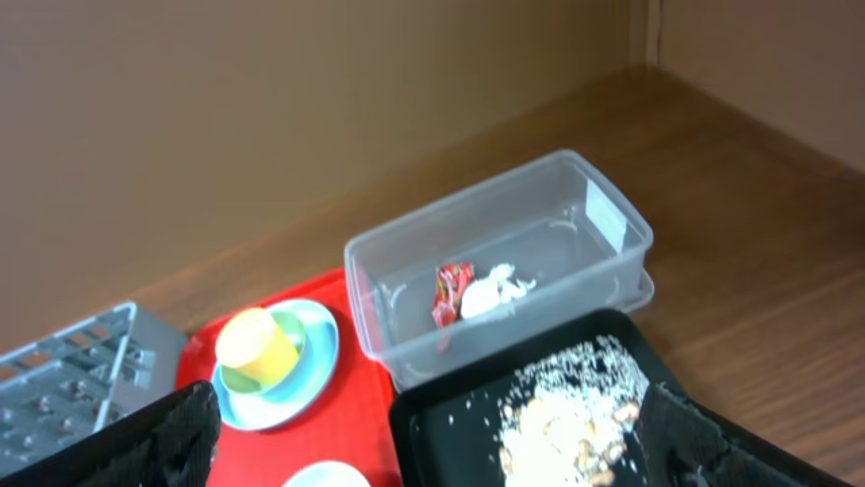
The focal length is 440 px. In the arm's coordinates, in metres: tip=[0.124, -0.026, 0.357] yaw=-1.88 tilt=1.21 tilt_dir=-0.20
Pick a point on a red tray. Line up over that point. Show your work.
Red tray: at (341, 430)
Going straight down, the gripper lands: below the picture
Offset right in the picture ≈ -0.211 m
Offset up in the picture ≈ 0.145 m
Picture right, in the arm's axes = (cos(yaw), sin(yaw)) = (cos(-1.88), sin(-1.88)) = (-0.304, -0.953)
Picture up, in the arm's axes = (-sin(yaw), cos(yaw)) = (0.953, -0.304)
Move = offset right × picture right + offset up × picture up = -0.211 × (-0.304, -0.953) + 0.145 × (0.953, -0.304) = (0.202, 0.157) m
Goal = tip + move = (0.124, -0.026) + (0.202, 0.157) = (0.326, 0.131) m
Distance to move = √(0.202² + 0.157²) = 0.256 m
Lined up to begin with (within 0.02 m)? 0.256 ≥ 0.02, so no
